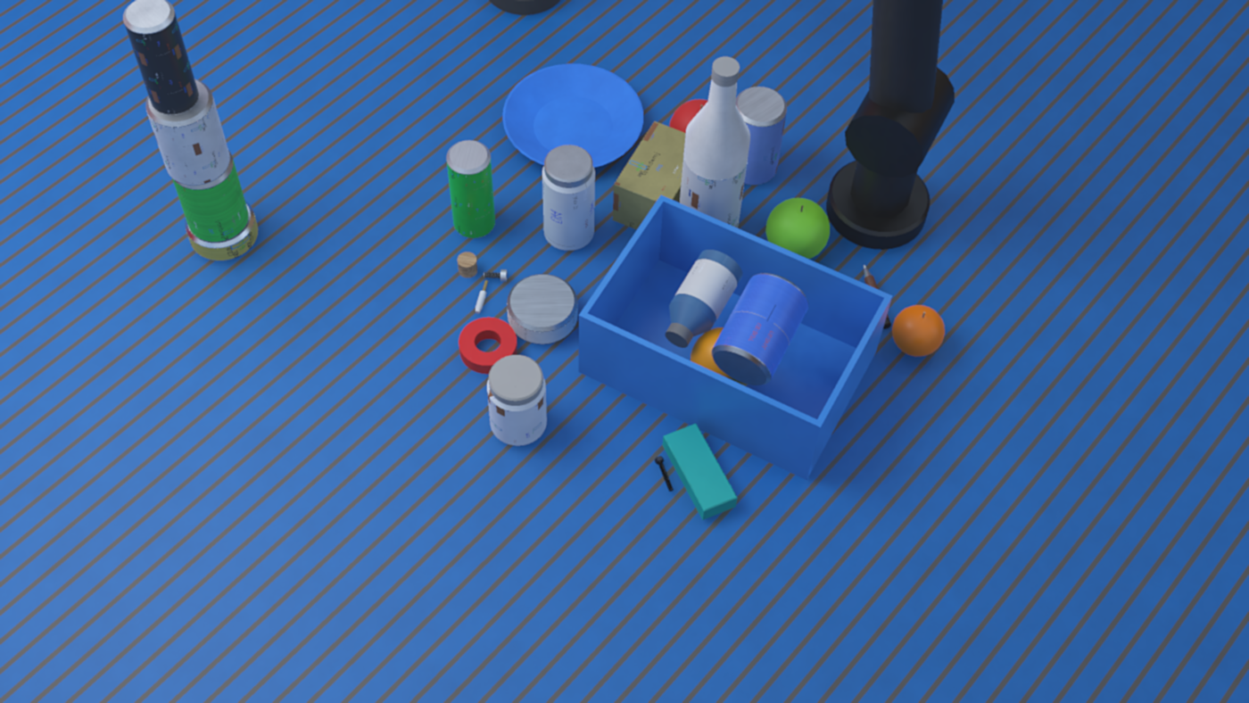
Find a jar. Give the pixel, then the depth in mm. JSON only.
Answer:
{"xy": [568, 197], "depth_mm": 1854}

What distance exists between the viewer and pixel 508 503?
5.747ft

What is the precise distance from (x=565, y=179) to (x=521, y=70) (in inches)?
13.49

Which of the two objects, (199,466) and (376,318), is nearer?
(199,466)

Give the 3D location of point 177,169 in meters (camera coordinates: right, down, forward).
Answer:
(-0.513, -0.209, 1.780)

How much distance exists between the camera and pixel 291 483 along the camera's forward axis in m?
1.759

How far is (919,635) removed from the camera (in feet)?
5.502

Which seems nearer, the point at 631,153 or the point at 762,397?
the point at 762,397

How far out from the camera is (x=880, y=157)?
1835 millimetres

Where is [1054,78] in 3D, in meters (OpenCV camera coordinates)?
(0.591, -0.375, 2.132)

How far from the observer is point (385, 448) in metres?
1.787

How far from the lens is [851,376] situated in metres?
1.746

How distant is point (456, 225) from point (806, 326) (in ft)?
1.492

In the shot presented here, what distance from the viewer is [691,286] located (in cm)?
178.8

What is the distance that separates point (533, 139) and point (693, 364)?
1.566 feet

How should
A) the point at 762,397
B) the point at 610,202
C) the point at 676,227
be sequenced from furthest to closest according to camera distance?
the point at 610,202 > the point at 676,227 > the point at 762,397

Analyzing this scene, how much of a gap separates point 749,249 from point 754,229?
0.149 m

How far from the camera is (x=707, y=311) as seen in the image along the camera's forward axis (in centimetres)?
177.9
